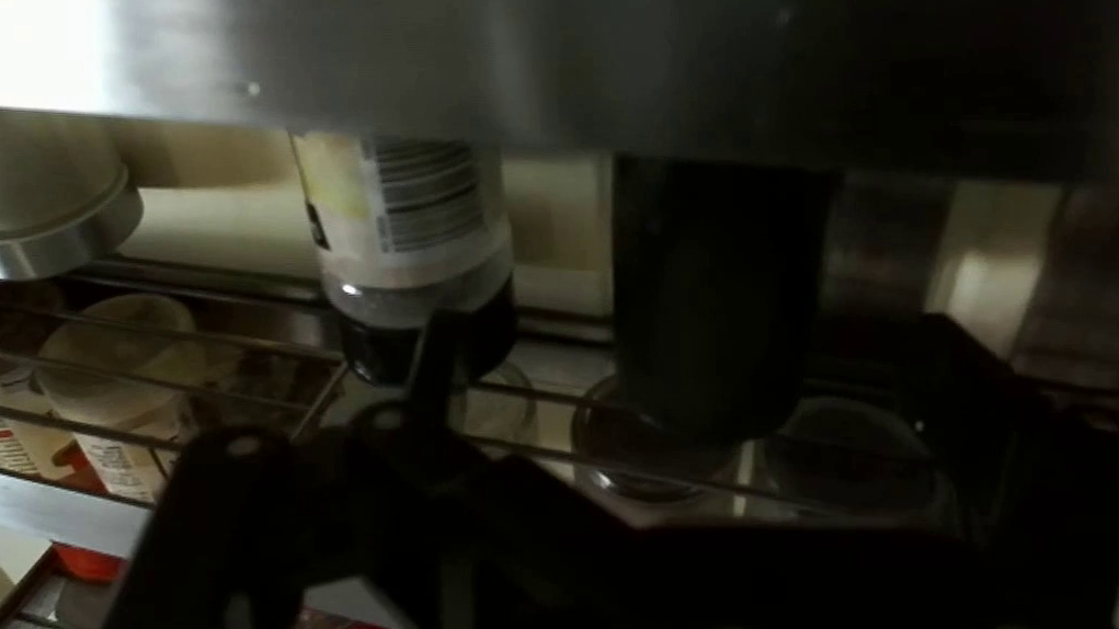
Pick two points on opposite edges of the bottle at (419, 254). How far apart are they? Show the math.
Actual size ≈ 4.2 cm
Opposite edges: (320, 261), (511, 248)
Size in pixels = √((511 − 320)² + (261 − 248)²) = 191 px
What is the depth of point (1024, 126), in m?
0.078
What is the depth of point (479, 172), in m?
0.164
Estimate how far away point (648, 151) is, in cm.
9.1
